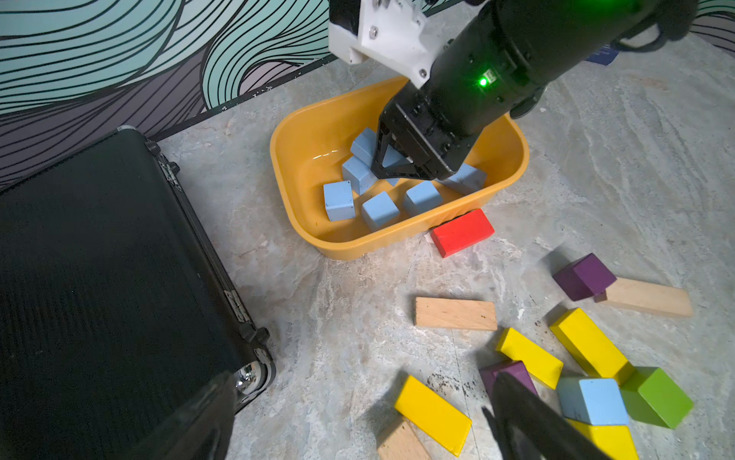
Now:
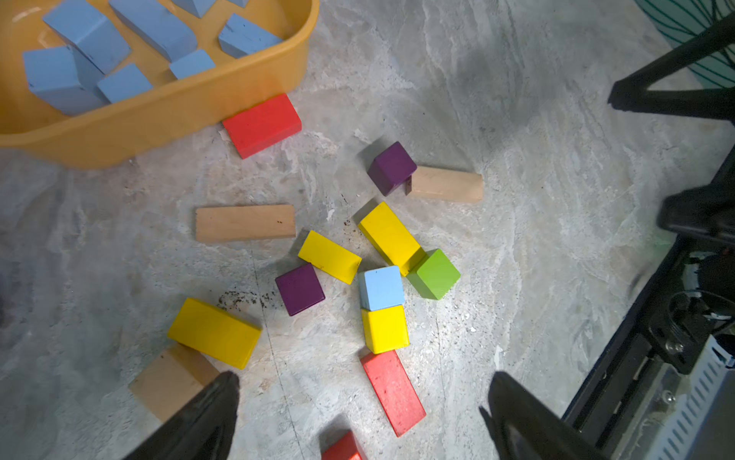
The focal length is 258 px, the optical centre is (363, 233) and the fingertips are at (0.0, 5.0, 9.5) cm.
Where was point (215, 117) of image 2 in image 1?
[430, 226]
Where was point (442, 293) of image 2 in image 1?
[675, 423]
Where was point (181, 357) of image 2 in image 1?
[414, 432]
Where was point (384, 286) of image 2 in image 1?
[602, 399]
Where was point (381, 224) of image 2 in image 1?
[580, 331]
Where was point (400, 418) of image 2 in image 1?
out of view
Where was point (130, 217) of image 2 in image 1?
[362, 298]
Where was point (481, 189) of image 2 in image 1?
[688, 305]
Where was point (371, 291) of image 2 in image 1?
[589, 403]
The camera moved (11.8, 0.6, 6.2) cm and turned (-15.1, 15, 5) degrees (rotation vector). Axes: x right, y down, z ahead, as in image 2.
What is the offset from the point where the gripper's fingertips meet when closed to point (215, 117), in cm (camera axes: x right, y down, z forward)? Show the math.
Match in image 1: (430, 226)
Lens distortion: small
Without the rotation = (430, 226) rotated by (15.1, -15, -5) degrees = (358, 154)
Shift in x = 358 - 215 = 143 px
Pixels from centre = 358 - 363 = -5 px
Depth = (focal length * move right - pixels from centre * move ahead) / shift = (258 * 11.8 - (-5) * 6.2) / 143 = (3044.4 - (-31)) / 143 = 3075.4 / 143 = 21.5 cm
Right of the camera ≈ -12.3 cm
Down from the camera ≈ -9.1 cm
From the fingertips = (right, down, depth) - fingertips = (-12.3, -9.1, 21.5) - (0.0, 5.0, 9.5) = (-12.3, -14.1, 12.0) cm
Would closing now pinch that exact spot? no
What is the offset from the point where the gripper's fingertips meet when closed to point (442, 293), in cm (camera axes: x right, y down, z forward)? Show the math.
Match in image 1: (675, 423)
Lens distortion: small
Without the rotation = (675, 423) rotated by (15.1, -15, -5) degrees = (532, 291)
Shift in x = 532 - 442 = 90 px
Pixels from centre = 532 - 363 = 169 px
Depth = (focal length * move right - pixels from centre * move ahead) / shift = (258 * 11.8 - 169 * 6.2) / 90 = (3044.4 - 1047.8) / 90 = 1996.6 / 90 = 22.2 cm
Right of the camera ≈ 6.8 cm
Down from the camera ≈ 4.8 cm
From the fingertips = (right, down, depth) - fingertips = (6.8, 4.8, 22.2) - (0.0, 5.0, 9.5) = (6.8, -0.2, 12.7) cm
Would closing now pinch that exact spot? no
